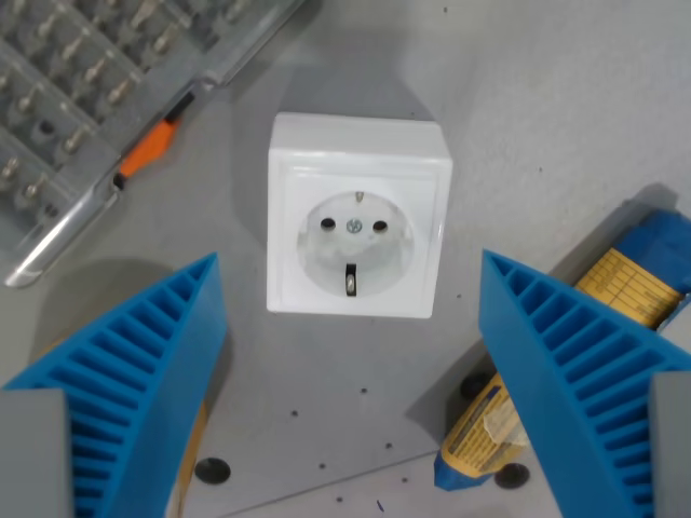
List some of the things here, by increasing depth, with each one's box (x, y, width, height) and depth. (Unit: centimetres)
1. clear plastic organizer case: [0, 0, 304, 287], 22.8 cm
2. white power socket: [267, 113, 185, 205], 23.2 cm
3. yellow and blue tube: [434, 210, 257, 281], 25.9 cm

